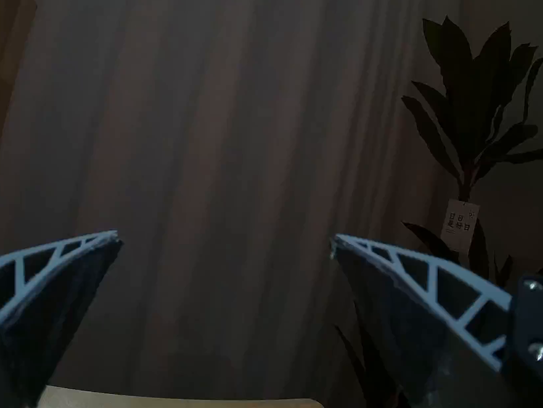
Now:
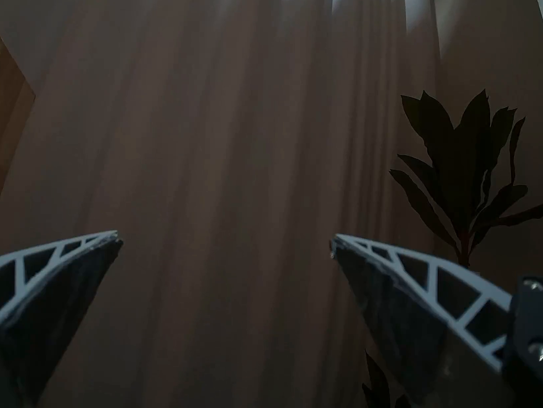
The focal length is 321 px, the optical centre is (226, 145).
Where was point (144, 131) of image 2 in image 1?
[151, 45]
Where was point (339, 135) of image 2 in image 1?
[353, 56]
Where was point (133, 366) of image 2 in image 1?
[143, 270]
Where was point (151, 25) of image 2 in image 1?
out of view
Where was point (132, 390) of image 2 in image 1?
[142, 293]
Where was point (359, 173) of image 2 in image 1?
[371, 97]
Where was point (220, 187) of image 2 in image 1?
[229, 105]
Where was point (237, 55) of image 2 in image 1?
out of view
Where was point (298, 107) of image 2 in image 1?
[314, 24]
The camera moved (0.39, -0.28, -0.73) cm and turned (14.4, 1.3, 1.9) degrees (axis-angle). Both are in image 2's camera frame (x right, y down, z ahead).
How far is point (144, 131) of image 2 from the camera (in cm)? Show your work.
Match in image 1: (151, 45)
Lens distortion: small
With the camera's turn undone = (151, 45) rotated by (-14.4, -1.3, -1.9) degrees = (145, 131)
Parallax in x = 145 - 144 = 1 px, too small to triangulate
Estimated depth ~ 90.1 cm
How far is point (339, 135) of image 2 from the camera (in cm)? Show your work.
Match in image 1: (353, 56)
Lens distortion: small
With the camera's turn undone = (353, 56) rotated by (-14.4, -1.3, -1.9) degrees = (338, 135)
Parallax in x = 338 - 339 = -1 px, too small to triangulate
Estimated depth ~ 104.9 cm
